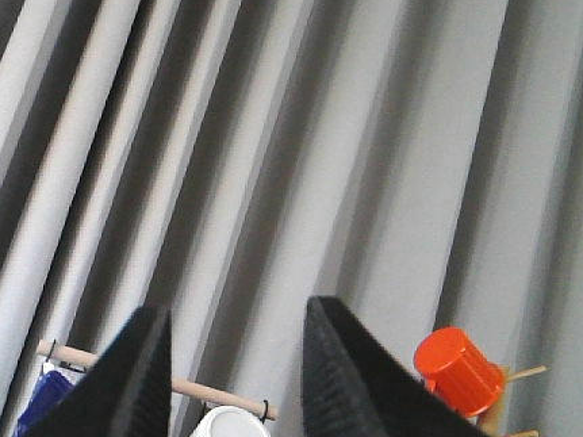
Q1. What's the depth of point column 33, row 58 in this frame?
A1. approximately 74.5 cm

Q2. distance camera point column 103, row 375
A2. approximately 9.0 cm

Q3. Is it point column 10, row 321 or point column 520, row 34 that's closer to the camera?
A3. point column 10, row 321

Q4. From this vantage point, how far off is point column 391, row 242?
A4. approximately 90.3 cm

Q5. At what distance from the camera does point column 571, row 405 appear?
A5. approximately 98.8 cm

